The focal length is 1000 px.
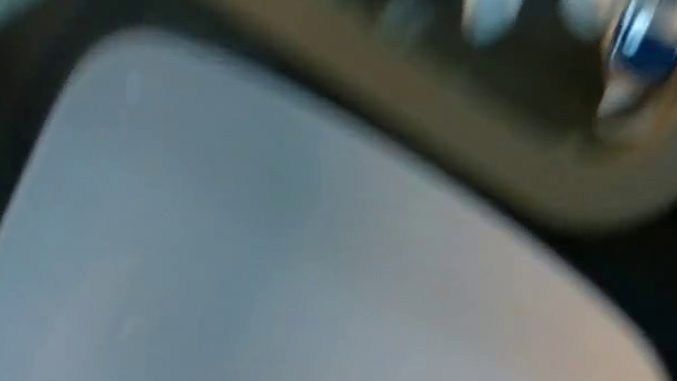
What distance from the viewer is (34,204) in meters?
0.377

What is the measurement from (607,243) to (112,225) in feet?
0.573

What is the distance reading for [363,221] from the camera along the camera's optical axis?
12.91 inches

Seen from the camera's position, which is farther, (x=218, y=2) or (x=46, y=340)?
(x=46, y=340)

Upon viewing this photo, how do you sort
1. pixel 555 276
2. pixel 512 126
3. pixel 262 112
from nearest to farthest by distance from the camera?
pixel 512 126 < pixel 555 276 < pixel 262 112

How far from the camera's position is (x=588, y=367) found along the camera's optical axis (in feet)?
0.957

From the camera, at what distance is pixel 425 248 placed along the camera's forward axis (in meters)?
0.318

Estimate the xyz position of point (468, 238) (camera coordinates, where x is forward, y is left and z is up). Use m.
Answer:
(0.309, -0.040, -0.015)

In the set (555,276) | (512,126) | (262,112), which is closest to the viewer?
(512,126)

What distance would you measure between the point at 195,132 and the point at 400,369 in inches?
4.23

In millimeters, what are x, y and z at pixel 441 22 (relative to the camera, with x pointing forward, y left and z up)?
(269, -28, 46)

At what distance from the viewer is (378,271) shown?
0.327m

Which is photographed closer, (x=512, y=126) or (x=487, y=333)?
(x=512, y=126)

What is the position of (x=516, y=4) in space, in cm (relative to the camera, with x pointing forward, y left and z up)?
(25.8, -4.7, 4.9)

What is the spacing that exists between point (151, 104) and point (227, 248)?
0.057 meters

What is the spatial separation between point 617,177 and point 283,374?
16.0 centimetres

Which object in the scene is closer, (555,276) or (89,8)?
(555,276)

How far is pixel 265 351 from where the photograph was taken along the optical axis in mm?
347

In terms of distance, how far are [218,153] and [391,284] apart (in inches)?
3.01

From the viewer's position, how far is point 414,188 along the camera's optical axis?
0.317m

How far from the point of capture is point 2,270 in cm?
38.3

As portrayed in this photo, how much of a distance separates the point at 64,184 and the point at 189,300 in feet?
0.204

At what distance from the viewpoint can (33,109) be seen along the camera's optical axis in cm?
37.8
